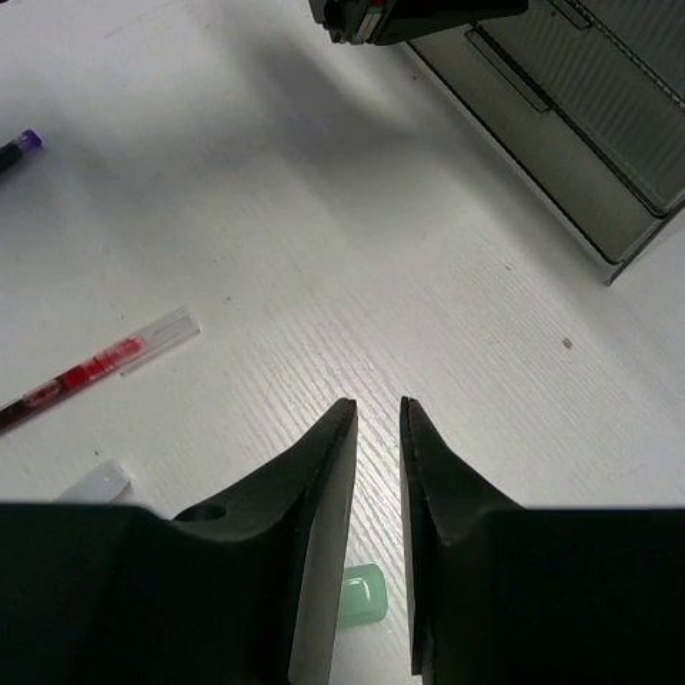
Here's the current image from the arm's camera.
if the hand moves 4 in straight ahead, does it still fall short of the drawers at 630,114
Return a boolean.

True

Which direction and how far sideways to align the fingertips with the drawers at 630,114?

Right: 4.4 in

